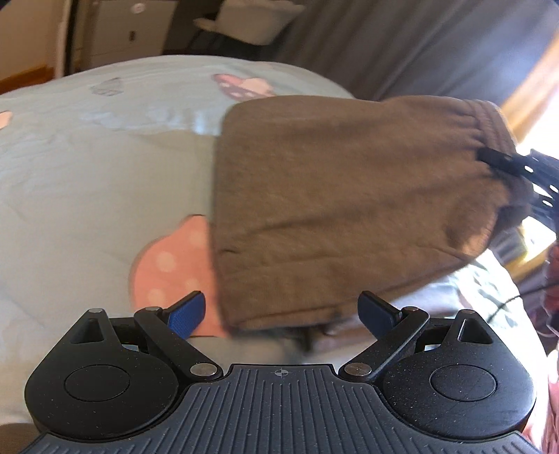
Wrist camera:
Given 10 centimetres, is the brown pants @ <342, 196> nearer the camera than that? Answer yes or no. no
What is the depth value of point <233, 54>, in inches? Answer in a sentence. Point <233, 54> lies at roughly 59.8 inches from the camera.
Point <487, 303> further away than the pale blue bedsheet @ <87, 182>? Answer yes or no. yes
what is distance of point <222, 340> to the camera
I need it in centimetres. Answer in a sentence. The distance from the camera to point <222, 340> is 18.0 centimetres.
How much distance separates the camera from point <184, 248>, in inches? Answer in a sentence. The estimated depth of point <184, 248> from the camera is 8.2 inches.
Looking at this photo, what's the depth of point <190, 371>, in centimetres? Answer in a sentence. The z-distance from the camera to point <190, 371> is 6.1 centimetres.
